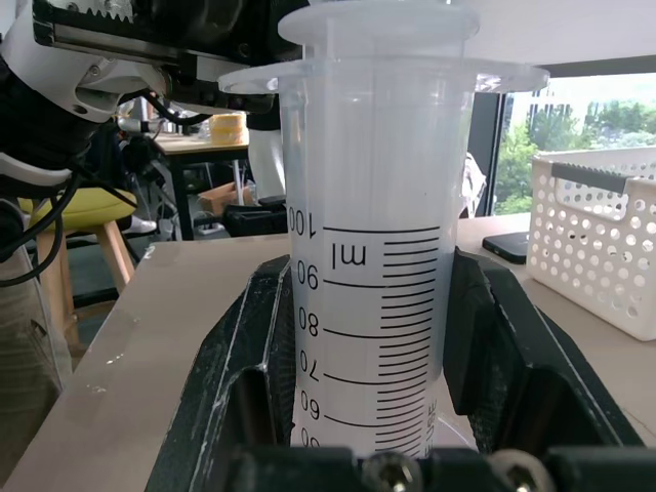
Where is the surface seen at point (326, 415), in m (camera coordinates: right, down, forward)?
(0.001, 0.037, 0.088)

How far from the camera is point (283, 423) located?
0.224ft

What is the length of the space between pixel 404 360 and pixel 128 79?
206 mm

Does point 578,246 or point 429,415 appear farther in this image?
point 578,246

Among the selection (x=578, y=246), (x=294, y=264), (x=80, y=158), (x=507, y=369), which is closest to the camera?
(x=507, y=369)

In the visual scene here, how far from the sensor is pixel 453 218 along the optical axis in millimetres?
78

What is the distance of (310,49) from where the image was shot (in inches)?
2.85

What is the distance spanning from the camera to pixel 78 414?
259 millimetres

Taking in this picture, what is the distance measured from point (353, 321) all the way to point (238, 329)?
0.86 inches

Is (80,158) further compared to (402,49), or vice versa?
(80,158)

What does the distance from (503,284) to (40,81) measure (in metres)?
0.24

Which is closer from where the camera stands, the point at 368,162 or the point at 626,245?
the point at 368,162

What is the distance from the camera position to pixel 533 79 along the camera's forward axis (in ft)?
0.24

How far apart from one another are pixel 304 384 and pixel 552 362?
0.05 m

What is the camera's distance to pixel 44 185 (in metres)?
0.24

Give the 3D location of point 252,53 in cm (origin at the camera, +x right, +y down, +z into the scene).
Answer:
(-2.3, -6.2, 12.8)

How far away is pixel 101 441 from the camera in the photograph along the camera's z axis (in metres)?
0.24

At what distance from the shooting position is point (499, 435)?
6.5 centimetres

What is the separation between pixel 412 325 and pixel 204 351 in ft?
0.13

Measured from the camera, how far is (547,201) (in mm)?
375

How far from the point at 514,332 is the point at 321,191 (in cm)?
4.0

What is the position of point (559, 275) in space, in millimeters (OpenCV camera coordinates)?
(221, 27, 377)

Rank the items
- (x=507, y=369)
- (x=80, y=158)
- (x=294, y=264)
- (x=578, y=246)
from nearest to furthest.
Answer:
(x=507, y=369)
(x=294, y=264)
(x=80, y=158)
(x=578, y=246)
